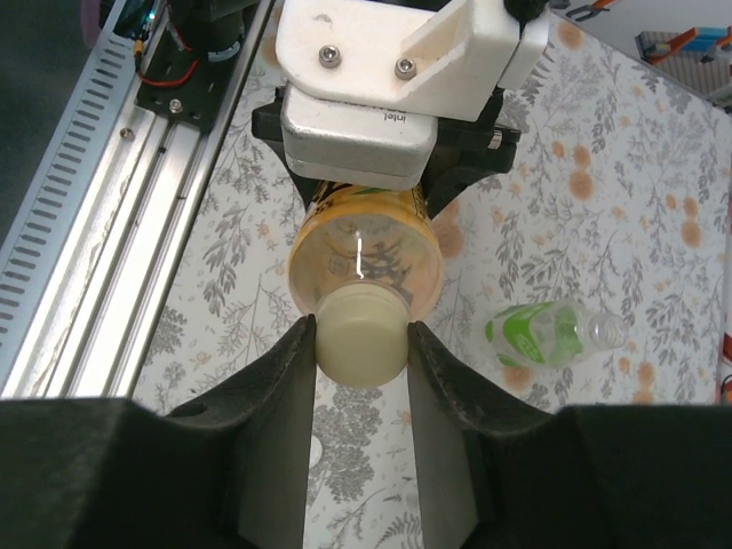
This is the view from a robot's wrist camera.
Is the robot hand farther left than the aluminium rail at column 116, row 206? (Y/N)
N
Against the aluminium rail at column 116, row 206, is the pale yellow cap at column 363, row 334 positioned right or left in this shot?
Right
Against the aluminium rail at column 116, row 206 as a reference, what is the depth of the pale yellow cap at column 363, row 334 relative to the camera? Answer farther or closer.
Closer
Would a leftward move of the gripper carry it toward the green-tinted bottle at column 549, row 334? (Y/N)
N
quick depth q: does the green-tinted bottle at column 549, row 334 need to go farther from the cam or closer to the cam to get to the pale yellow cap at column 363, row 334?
Closer
